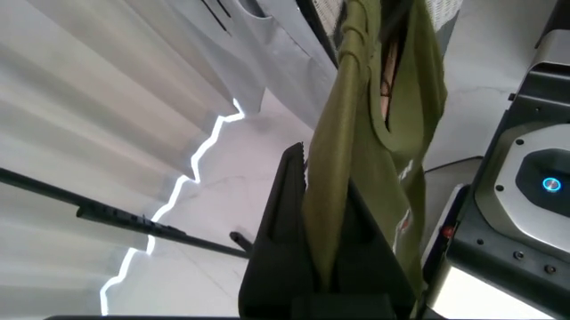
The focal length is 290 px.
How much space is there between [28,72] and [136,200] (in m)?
0.69

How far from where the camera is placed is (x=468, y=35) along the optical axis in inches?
47.31

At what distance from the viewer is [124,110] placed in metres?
1.21

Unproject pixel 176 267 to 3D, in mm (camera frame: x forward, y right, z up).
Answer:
(1336, -491, -488)

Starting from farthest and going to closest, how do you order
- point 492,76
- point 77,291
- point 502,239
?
1. point 77,291
2. point 492,76
3. point 502,239

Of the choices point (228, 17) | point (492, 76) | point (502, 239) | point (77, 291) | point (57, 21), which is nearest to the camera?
point (502, 239)

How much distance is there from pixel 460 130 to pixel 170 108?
1224mm

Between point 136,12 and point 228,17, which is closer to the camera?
point 228,17

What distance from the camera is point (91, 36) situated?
3.342ft

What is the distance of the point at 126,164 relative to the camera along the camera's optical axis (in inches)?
51.14

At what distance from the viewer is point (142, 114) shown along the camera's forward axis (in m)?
1.28

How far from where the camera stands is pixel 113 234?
4.356 ft

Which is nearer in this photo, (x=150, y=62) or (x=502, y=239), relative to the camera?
(x=502, y=239)

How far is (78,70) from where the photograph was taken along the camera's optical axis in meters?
1.03

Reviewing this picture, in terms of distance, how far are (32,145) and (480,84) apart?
65.02 inches

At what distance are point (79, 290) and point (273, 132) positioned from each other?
46.36 inches

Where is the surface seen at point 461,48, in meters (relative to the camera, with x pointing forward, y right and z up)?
(1.187, 0.742, 0.473)

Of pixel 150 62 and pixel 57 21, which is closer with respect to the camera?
pixel 57 21

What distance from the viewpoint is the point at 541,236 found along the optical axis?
0.926 ft

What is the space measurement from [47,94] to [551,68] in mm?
1305

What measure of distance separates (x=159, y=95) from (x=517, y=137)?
1301mm

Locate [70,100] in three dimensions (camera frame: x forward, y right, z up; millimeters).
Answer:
(1043, -772, 224)

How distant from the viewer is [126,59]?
1.14 meters
